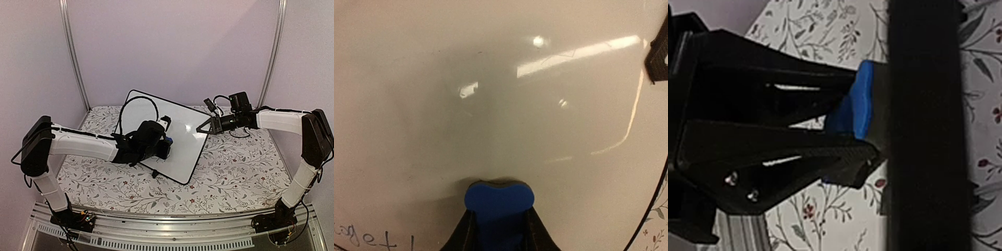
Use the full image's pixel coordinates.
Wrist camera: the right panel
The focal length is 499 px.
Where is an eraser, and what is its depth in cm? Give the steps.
Location: (859, 104)
Edge pixels: (854, 136), (882, 63)
Size in the image = sqrt((882 - 854)^2 + (136 - 63)^2) = 78 px
Physical size: about 3.3 cm
Distance from the camera = focal length * physical size / size in the image = 499 * 3.3 / 78 = 21.1 cm
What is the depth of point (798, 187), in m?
0.228
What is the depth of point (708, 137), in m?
0.192
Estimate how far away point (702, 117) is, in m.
0.210
